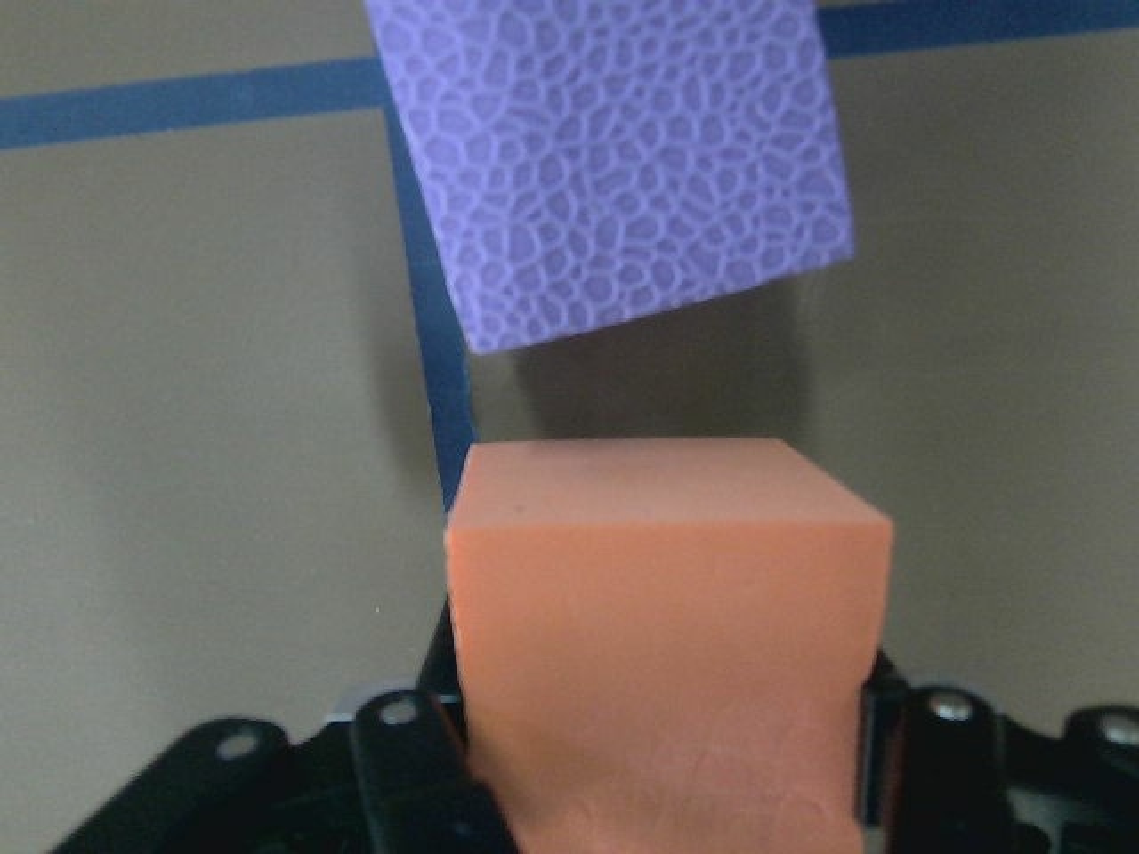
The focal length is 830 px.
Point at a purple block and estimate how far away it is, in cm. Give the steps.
Location: (627, 159)
Endpoints: (418, 178), (828, 85)
Size in the image = sqrt((828 - 418)^2 + (178 - 85)^2) = 420 px
True size ≈ 5.8 cm
Depth = focal length * true size / size in the image = 830 * 5.8 / 420 = 11.5 cm
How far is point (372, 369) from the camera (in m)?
0.187
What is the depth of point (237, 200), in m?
0.177
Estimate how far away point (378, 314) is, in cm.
18.4
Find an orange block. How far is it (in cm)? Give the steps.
Location: (670, 600)
Endpoints: (458, 646), (876, 646)
Size in the image = 876 - 458 = 418 px
True size ≈ 5.8 cm
Depth = focal length * true size / size in the image = 830 * 5.8 / 418 = 11.5 cm
